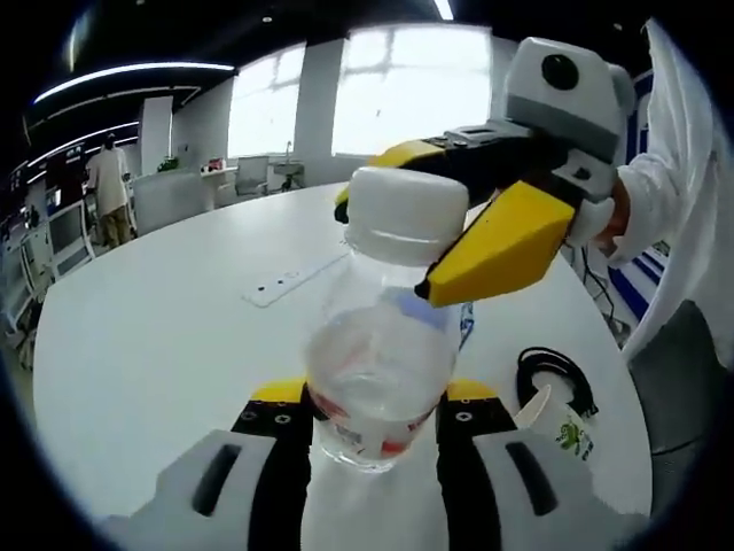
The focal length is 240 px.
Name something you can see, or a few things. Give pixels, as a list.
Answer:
- white round table (161,344)

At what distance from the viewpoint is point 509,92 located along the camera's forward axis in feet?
0.322

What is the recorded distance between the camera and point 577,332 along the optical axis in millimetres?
293

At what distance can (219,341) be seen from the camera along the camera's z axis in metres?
0.227

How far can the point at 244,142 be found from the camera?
3.157m

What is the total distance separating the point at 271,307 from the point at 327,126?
2.916 m

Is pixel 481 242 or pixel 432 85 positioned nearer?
pixel 481 242

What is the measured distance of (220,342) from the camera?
226 mm

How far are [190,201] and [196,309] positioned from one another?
121.0 cm

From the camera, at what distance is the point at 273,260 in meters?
0.418

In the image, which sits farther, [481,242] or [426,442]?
[426,442]

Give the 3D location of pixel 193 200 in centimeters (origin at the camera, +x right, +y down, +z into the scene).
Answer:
(-104.0, -41.9, 105.3)

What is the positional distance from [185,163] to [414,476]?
253.92 inches

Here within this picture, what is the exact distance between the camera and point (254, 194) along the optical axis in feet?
8.188

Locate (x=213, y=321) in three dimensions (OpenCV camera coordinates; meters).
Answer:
(-0.204, 0.061, 0.253)

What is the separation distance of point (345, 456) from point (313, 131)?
323.6 centimetres

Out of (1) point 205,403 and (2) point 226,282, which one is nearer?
(1) point 205,403

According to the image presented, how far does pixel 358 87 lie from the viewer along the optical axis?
2207 millimetres
